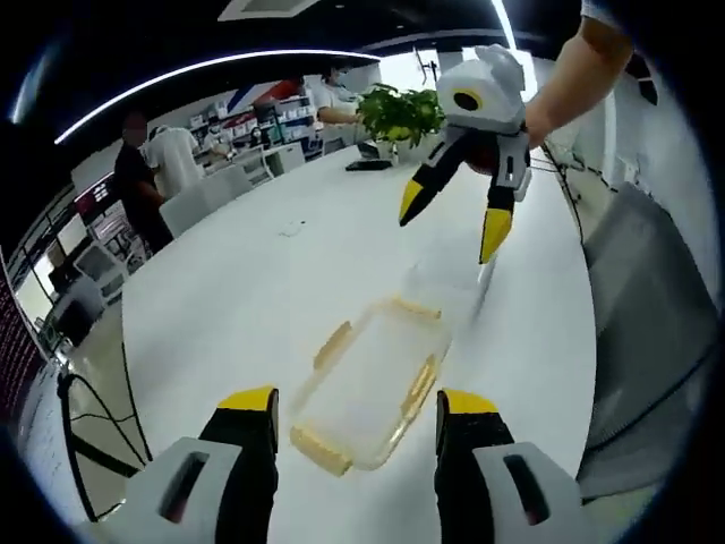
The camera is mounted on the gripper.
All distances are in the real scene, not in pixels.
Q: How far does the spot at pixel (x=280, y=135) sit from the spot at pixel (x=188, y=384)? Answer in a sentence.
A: The segment joining the spot at pixel (x=188, y=384) and the spot at pixel (x=280, y=135) has a length of 4832 millimetres.
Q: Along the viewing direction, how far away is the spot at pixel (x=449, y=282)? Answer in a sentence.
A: From the lens, the spot at pixel (x=449, y=282) is about 311 millimetres away.
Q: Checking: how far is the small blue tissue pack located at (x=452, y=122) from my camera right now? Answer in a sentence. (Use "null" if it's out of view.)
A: null
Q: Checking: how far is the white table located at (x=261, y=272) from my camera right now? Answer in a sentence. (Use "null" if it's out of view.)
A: From the viewpoint of this photo, the white table located at (x=261, y=272) is 413 millimetres away.
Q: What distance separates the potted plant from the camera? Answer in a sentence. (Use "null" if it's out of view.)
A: Measured from the camera, the potted plant is 689 millimetres away.
